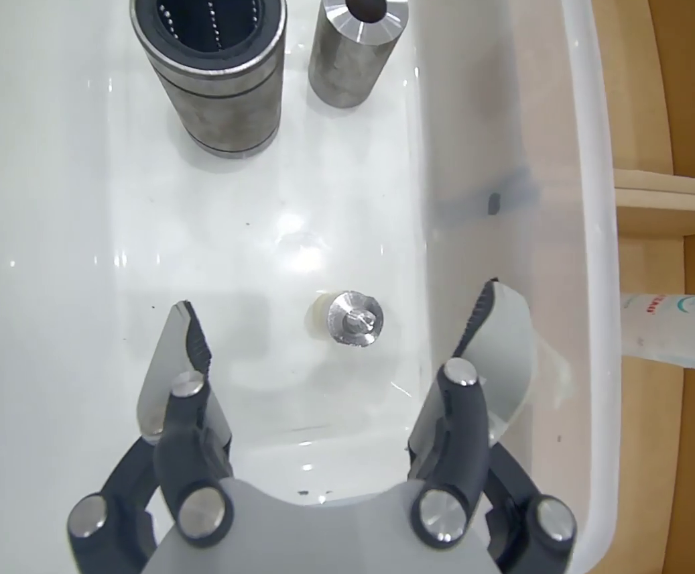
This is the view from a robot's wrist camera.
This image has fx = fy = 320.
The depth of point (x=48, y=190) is 14.3 cm.
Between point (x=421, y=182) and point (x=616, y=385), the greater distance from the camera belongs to point (x=421, y=182).
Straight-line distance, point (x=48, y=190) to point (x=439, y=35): 21.4 cm.
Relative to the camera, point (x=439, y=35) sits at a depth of 17.0 cm.
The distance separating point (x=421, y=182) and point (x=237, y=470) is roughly 19.5 cm.
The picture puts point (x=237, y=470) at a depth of 17.0 cm.
